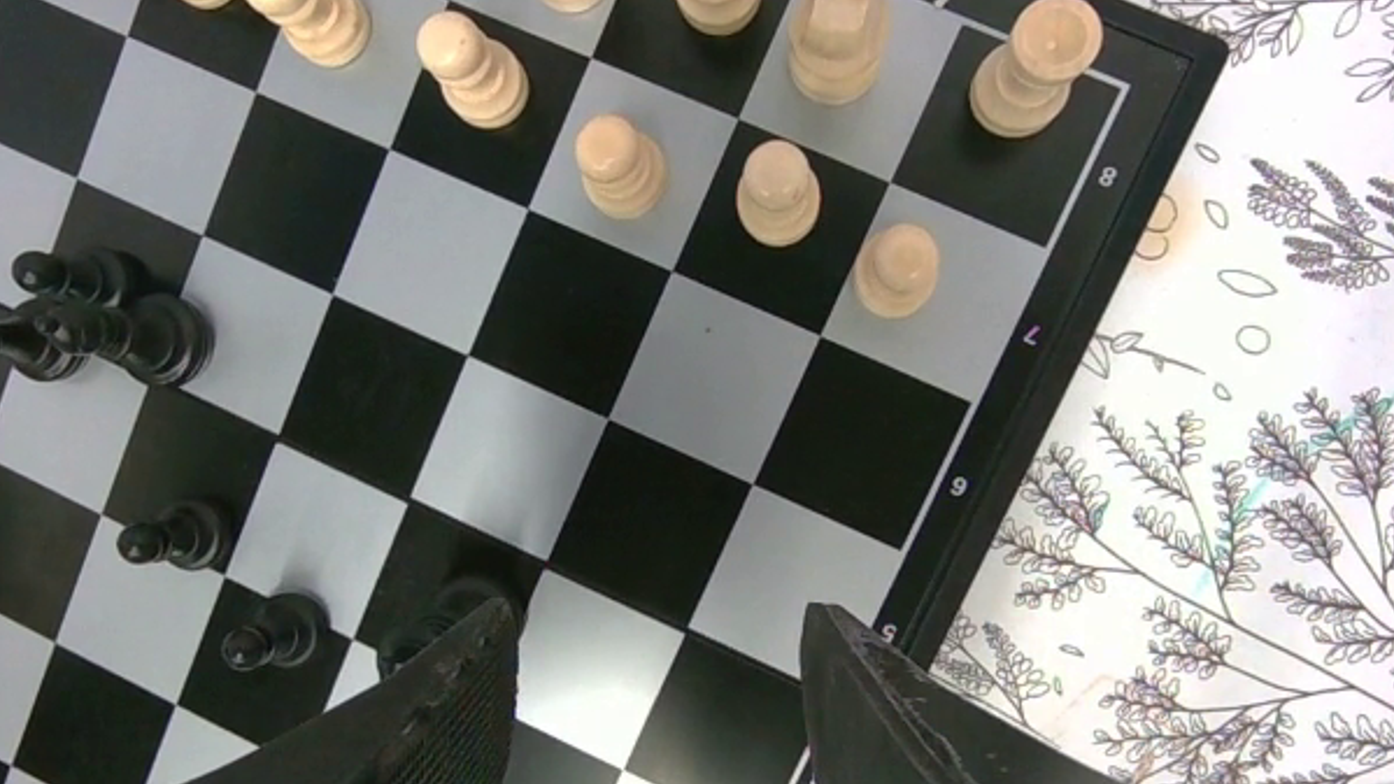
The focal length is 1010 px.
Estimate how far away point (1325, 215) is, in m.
0.197
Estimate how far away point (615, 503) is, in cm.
20.3
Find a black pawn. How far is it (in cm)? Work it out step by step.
Location: (282, 631)
Opposite edges: (240, 671), (317, 601)
Apparent size = sqrt((317 - 240)^2 + (671 - 601)^2) = 104 px
Real size: about 2.0 cm
Distance from the camera = focal length * real size / apparent size = 1010 * 2.0 / 104 = 19.4 cm
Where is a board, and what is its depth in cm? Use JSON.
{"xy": [550, 394], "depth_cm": 20.3}
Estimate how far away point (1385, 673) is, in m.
0.202
